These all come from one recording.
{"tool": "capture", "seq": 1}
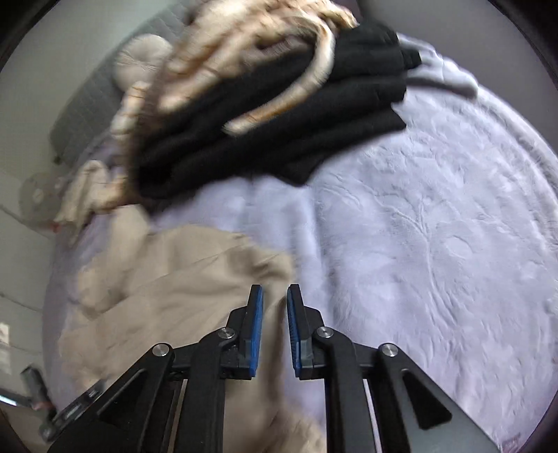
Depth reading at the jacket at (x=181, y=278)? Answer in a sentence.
From where the picture was taken, the jacket at (x=181, y=278) is about 0.163m away.
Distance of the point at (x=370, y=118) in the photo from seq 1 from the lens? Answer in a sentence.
In camera coordinates, the point at (x=370, y=118) in the photo from seq 1 has a depth of 0.194m.
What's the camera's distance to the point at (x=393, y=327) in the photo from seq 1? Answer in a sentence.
Measured from the camera, the point at (x=393, y=327) in the photo from seq 1 is 0.127m away.
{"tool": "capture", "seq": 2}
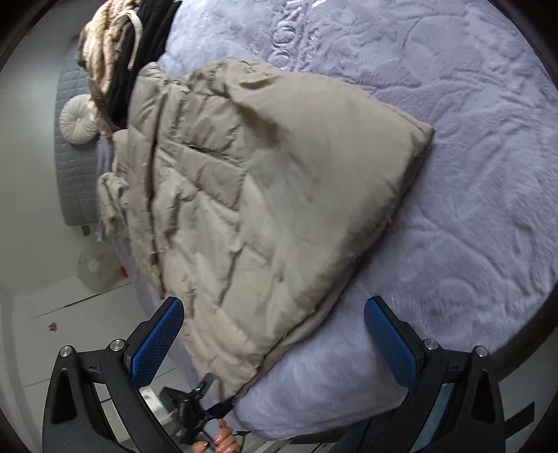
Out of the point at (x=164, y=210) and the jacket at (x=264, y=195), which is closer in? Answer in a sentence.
Between the point at (x=164, y=210) and the jacket at (x=264, y=195), the one that comes first in depth is the jacket at (x=264, y=195).
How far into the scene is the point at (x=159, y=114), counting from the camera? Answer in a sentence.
The camera depth at the point at (x=159, y=114) is 0.236m.
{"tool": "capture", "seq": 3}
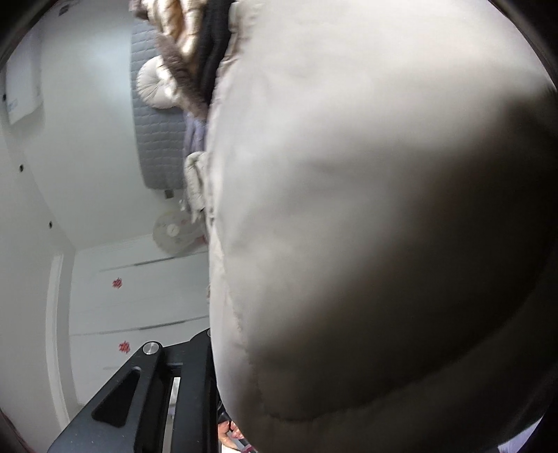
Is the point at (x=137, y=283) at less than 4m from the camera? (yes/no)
Yes.
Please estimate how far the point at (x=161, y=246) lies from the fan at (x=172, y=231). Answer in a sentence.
The Euclidean distance from the point at (x=161, y=246) to the fan at (x=172, y=231) measures 0.188m.
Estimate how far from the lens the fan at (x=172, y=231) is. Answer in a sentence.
Measured from the camera, the fan at (x=172, y=231) is 2.022m away.
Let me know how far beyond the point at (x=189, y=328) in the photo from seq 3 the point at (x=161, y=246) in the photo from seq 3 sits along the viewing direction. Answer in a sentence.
The distance from the camera to the point at (x=161, y=246) in the photo from seq 3 minus the distance to the point at (x=189, y=328) in the photo from seq 3 comes out to 0.370m.
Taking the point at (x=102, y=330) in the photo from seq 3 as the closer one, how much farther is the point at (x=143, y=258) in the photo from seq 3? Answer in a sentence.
The distance from the camera to the point at (x=143, y=258) in the photo from seq 3 minus the distance to the point at (x=102, y=330) in the photo from seq 3 comes out to 0.598m.
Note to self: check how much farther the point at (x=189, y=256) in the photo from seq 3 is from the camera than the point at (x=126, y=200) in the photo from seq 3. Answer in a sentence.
The additional distance from the camera to the point at (x=189, y=256) in the photo from seq 3, beyond the point at (x=126, y=200) in the photo from seq 3, is 0.445m.
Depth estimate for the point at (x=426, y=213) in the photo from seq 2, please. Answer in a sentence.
From where the picture was taken, the point at (x=426, y=213) in the photo from seq 2 is about 0.093m away.
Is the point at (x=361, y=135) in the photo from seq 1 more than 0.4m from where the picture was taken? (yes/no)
No.
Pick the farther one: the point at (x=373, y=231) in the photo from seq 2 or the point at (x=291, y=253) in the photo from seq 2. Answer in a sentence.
Between the point at (x=373, y=231) in the photo from seq 2 and the point at (x=291, y=253) in the photo from seq 2, the more distant from the lens is the point at (x=291, y=253) in the photo from seq 2.
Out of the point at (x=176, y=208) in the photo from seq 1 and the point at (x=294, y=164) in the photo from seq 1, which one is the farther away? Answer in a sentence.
For the point at (x=176, y=208) in the photo from seq 1 versus the point at (x=294, y=164) in the photo from seq 1, the deeper object is the point at (x=176, y=208) in the photo from seq 1.
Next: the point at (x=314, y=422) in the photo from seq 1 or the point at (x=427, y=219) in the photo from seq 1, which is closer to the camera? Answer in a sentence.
Of the two, the point at (x=314, y=422) in the photo from seq 1 and the point at (x=427, y=219) in the photo from seq 1, the one nearest the camera is the point at (x=314, y=422) in the photo from seq 1.
